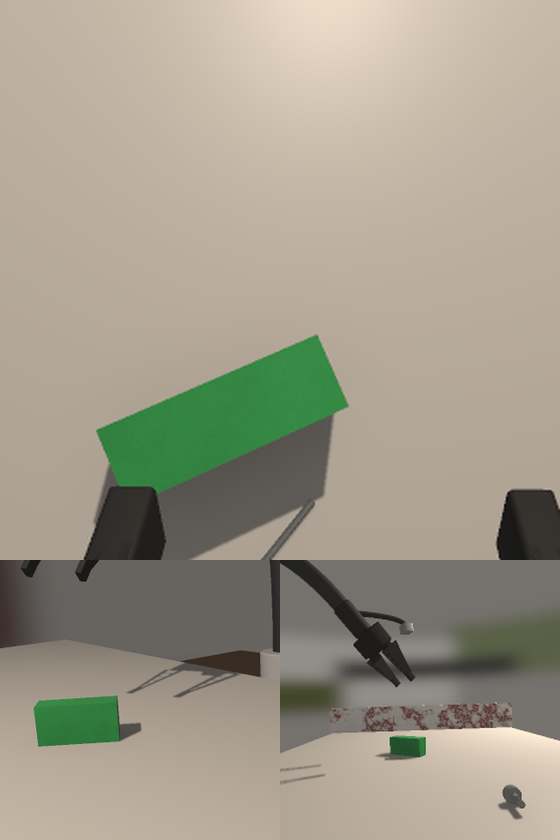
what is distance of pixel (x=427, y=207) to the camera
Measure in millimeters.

Around 348 mm.

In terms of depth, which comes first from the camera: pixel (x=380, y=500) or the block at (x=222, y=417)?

Closer: the block at (x=222, y=417)

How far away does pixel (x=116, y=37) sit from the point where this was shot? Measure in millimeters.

357 mm.

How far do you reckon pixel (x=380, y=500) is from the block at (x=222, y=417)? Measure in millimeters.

Roughly 97 mm in a straight line.

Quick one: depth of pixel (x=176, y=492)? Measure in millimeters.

I'd estimate 317 mm.

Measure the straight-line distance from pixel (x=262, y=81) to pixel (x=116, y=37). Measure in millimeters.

approx 76 mm

